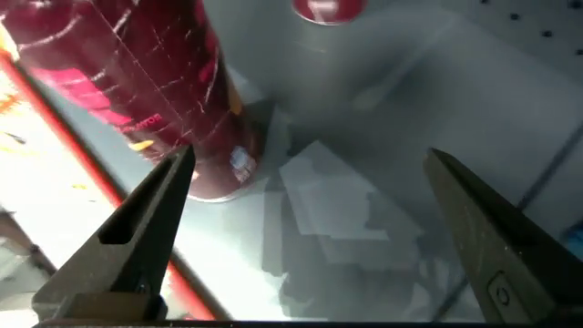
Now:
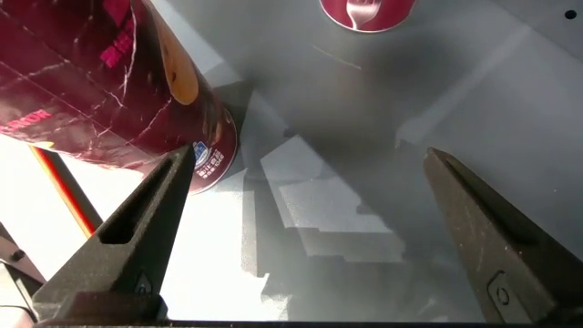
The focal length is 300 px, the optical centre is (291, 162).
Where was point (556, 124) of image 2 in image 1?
[490, 89]
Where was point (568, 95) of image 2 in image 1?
[498, 66]
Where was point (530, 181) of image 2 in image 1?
[472, 134]
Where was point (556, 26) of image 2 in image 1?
[481, 13]
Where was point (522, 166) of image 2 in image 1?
[465, 122]
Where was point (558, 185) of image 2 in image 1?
[494, 135]
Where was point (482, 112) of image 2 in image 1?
[431, 83]
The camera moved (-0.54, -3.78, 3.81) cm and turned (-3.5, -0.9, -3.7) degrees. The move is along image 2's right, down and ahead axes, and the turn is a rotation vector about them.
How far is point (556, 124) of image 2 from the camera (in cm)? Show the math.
In image 1: (490, 89)
Lens distortion: small
Corrected for the turn = (490, 89) rotated by (3.5, 0.9, 3.7) degrees = (505, 82)
Shift in x = 505 - 556 = -51 px
Pixels from centre = 505 - 291 = 214 px
Depth = (focal length · move right - pixels from centre · move ahead) / shift = (300 · (-0.54) - 214 · 3.81) / (-51) = (-162 - 815.34) / (-51) = -977.34 / (-51) = 19.2 cm
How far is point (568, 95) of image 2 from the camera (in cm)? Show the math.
In image 1: (498, 66)
Lens distortion: small
Corrected for the turn = (498, 66) rotated by (3.5, 0.9, 3.7) degrees = (516, 58)
Shift in x = 516 - 568 = -52 px
Pixels from centre = 516 - 291 = 225 px
Depth = (focal length · move right - pixels from centre · move ahead) / shift = (300 · (-0.54) - 225 · 3.81) / (-52) = (-162 - 857.25) / (-52) = -1019.25 / (-52) = 19.6 cm
